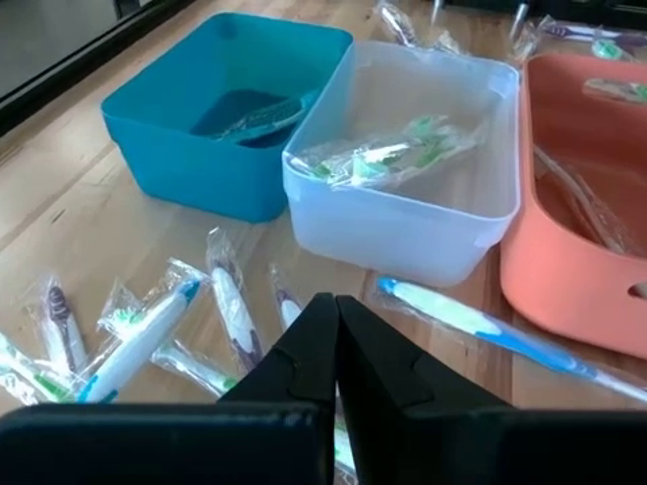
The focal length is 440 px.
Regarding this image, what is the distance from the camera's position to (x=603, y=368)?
0.235m

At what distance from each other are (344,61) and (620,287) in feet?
0.775

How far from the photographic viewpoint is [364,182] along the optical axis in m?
0.223

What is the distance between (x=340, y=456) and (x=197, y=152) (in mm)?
181

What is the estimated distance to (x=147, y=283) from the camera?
0.836 ft

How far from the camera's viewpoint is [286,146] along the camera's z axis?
244 mm

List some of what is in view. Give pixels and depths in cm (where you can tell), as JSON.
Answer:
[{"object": "loose toothbrushes", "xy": [142, 336], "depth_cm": 19.0}, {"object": "clear bin", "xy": [407, 170]}]

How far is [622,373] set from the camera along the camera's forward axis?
9.19 inches

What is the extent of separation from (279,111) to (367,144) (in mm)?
196

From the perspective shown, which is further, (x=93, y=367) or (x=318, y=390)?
(x=93, y=367)

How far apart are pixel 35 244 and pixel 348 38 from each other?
281 mm

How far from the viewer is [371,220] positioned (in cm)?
24.0

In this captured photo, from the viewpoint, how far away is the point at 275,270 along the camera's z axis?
0.881 feet

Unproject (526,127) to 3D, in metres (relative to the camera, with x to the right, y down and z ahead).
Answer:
(0.112, -0.064, 0.250)

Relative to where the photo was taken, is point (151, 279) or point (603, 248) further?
point (151, 279)

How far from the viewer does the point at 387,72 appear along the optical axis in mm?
372

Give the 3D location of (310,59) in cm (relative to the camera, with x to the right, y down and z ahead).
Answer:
(-1.2, -16.0, 38.4)

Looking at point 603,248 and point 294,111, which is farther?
point 294,111
